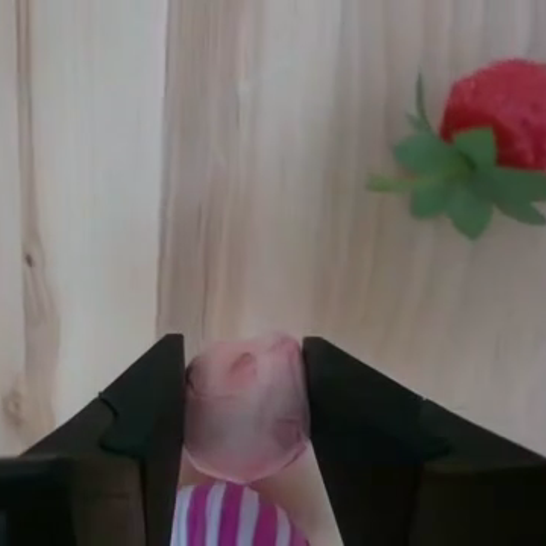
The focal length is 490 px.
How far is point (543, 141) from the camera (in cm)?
9.6
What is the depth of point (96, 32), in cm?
13.8
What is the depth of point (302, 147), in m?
0.132
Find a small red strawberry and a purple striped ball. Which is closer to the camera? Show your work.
Small red strawberry: at (502, 160), depth ≈ 10.0 cm
Purple striped ball: at (226, 516), depth ≈ 13.5 cm
Comparison: 10.0 < 13.5
Closer to the camera: small red strawberry
